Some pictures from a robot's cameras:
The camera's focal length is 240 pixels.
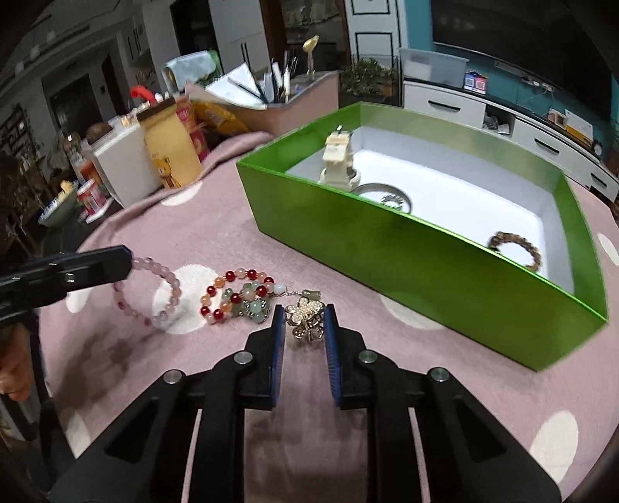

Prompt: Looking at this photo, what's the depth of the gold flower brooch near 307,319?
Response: 0.13 meters

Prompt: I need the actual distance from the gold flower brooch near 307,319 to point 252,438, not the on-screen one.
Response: 0.08 meters

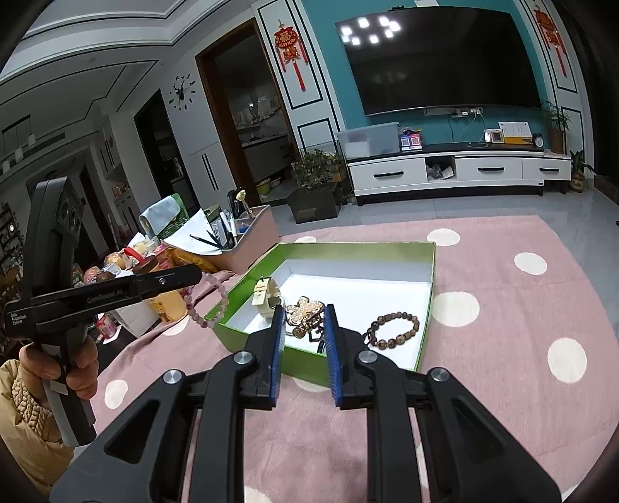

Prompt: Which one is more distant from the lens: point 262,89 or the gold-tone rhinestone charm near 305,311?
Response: Point 262,89

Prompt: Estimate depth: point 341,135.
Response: 1.63 meters

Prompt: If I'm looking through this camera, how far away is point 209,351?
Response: 0.34 meters

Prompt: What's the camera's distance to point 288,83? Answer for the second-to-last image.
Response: 0.35 meters

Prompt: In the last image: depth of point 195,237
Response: 0.48 meters

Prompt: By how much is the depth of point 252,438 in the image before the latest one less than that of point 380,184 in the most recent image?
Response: 1.64 meters

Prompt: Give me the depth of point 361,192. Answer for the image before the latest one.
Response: 0.24 meters

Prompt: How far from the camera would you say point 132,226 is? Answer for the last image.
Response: 3.44 meters

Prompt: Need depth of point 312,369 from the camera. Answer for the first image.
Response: 0.13 meters

